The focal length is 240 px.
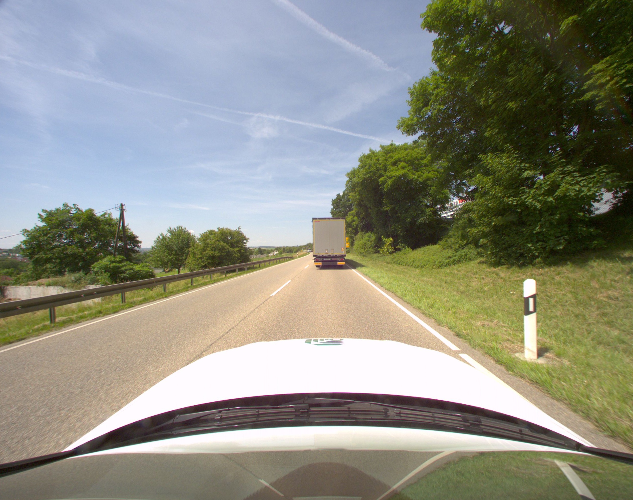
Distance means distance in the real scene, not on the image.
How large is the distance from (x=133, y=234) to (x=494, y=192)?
112 feet

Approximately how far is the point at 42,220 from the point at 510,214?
37663 millimetres

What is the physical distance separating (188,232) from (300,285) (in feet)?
115

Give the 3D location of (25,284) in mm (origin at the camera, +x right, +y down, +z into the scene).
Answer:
(-25678, 3110, 20609)

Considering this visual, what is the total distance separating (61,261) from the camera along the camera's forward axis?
23005 millimetres

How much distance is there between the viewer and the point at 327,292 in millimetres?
8479

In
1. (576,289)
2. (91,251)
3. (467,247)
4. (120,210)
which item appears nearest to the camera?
(576,289)

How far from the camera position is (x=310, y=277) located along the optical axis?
1300cm

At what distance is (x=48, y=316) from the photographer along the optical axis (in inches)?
289

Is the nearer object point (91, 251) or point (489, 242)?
point (489, 242)

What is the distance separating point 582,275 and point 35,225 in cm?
3844

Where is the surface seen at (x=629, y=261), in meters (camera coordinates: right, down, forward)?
(10.33, 0.42, 7.94)

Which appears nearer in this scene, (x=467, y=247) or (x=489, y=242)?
(x=489, y=242)

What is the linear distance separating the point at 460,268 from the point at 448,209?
54.5 ft

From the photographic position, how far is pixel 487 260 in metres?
12.1

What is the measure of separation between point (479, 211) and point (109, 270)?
96.6 feet

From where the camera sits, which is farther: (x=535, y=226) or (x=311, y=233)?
(x=311, y=233)

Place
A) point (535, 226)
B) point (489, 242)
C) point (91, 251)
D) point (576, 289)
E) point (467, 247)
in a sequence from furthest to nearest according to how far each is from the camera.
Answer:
point (91, 251) > point (467, 247) > point (489, 242) > point (535, 226) > point (576, 289)

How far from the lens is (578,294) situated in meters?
6.88

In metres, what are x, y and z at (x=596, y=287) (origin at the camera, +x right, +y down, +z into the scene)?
(8.11, 1.13, 6.96)

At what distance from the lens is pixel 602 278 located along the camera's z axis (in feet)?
24.6

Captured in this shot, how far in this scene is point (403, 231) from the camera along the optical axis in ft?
84.9

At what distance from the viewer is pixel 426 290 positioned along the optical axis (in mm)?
8583
